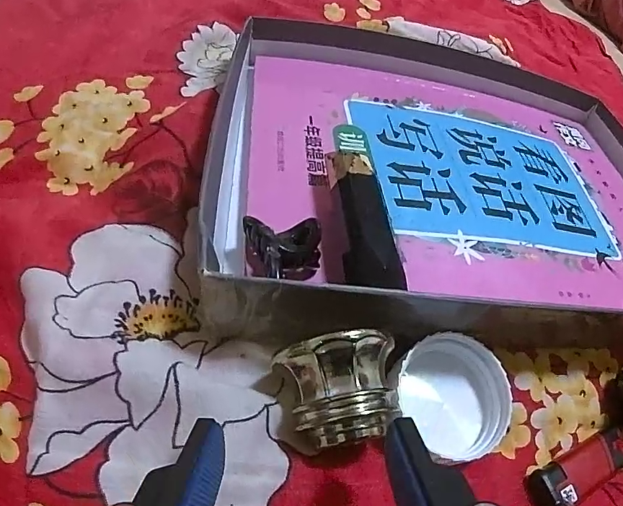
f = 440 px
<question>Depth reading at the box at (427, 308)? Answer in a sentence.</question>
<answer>The distance from the camera to the box at (427, 308) comes out to 14.9 cm.</answer>
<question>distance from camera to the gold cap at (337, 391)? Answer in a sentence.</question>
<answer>The gold cap at (337, 391) appears at a camera distance of 13.0 cm.</answer>
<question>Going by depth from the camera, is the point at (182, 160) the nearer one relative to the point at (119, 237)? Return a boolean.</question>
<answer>false</answer>
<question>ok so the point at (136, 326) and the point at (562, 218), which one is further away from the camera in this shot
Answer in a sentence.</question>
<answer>Of the point at (136, 326) and the point at (562, 218), the one with the larger depth is the point at (562, 218).</answer>
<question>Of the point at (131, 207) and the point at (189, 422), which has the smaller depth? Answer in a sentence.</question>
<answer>Of the point at (131, 207) and the point at (189, 422), the lower depth value goes to the point at (189, 422).</answer>
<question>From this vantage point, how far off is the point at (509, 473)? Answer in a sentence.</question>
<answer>Seen from the camera, the point at (509, 473) lies at a depth of 14.5 cm.</answer>
